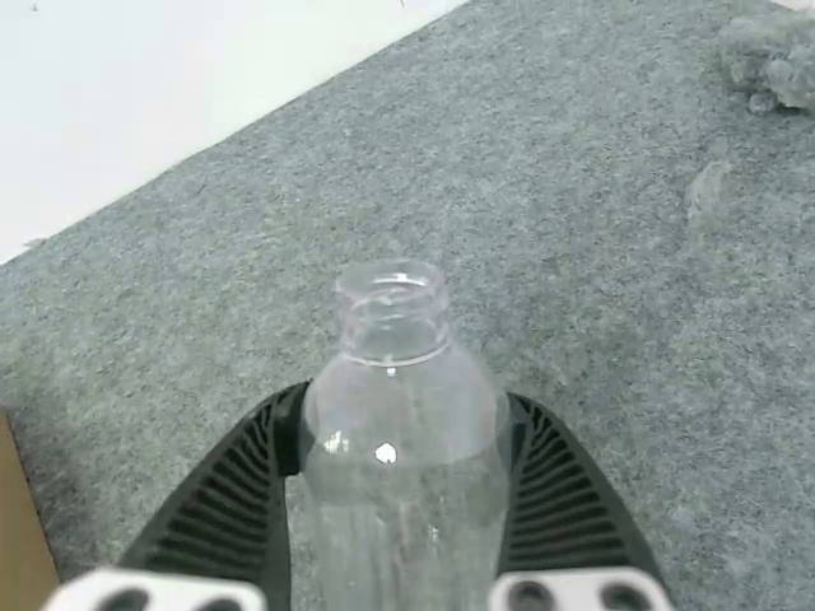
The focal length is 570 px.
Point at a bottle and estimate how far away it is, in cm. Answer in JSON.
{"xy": [405, 420], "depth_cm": 11.4}
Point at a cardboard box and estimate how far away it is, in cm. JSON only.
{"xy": [29, 579], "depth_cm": 23.9}
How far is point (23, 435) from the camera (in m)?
0.32
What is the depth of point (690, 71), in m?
0.34
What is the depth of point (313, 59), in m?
0.43
